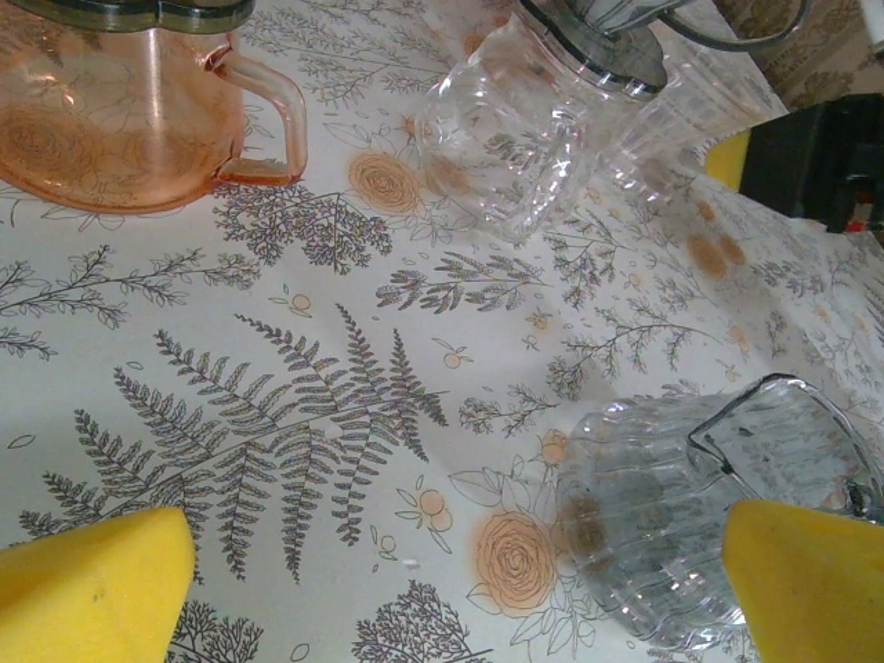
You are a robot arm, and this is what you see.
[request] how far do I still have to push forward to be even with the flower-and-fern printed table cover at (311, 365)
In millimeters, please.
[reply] ~122 millimeters.
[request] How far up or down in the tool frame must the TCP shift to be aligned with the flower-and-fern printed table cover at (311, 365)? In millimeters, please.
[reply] Down: 36 millimeters.
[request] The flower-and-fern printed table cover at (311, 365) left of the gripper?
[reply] Yes.
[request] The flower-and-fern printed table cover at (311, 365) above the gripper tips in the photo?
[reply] Yes.
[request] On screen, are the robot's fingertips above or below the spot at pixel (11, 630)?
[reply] Above.
